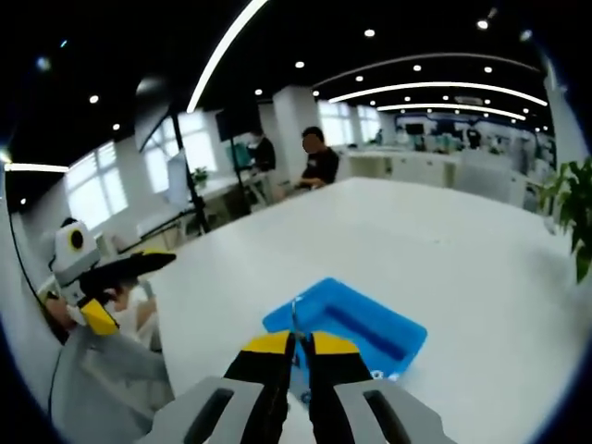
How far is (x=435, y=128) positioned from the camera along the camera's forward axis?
137.37 inches

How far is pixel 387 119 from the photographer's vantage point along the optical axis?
15.860ft

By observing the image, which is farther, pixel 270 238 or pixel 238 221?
pixel 238 221

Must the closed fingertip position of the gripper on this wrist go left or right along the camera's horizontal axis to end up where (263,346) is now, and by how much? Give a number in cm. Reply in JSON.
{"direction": "left", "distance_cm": 2.1}

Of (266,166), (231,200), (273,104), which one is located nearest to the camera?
(266,166)

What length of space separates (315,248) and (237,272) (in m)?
0.200

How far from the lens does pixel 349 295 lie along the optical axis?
0.259 metres

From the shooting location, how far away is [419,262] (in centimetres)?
35.2

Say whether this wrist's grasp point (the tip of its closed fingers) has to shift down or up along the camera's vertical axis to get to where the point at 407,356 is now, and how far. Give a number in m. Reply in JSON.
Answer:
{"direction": "down", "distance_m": 0.063}

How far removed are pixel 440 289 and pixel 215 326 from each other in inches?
15.80

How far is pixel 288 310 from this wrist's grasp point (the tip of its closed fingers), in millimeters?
135

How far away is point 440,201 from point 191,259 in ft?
3.082

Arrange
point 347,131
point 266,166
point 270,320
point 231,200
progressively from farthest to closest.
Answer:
point 347,131
point 231,200
point 266,166
point 270,320

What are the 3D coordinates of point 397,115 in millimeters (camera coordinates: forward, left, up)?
(4553, -2991, 3678)

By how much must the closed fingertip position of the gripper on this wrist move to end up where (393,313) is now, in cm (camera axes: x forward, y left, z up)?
(7.7, -10.9, -3.0)

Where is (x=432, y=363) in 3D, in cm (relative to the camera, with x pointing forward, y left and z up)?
(16.5, -17.0, -16.2)

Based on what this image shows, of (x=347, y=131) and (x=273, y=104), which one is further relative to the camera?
(x=347, y=131)

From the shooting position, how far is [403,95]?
152.14 inches

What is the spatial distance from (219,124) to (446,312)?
7.263ft

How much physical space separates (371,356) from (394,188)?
2.792 ft

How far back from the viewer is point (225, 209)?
8.660 ft

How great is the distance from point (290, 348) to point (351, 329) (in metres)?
0.201

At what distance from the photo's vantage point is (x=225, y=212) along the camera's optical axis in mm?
2646

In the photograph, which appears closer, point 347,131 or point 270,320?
point 270,320

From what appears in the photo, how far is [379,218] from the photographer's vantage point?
0.576 metres

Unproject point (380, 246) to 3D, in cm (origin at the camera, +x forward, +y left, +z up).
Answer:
(43.8, -19.5, -2.4)

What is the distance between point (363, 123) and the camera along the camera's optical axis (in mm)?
4967
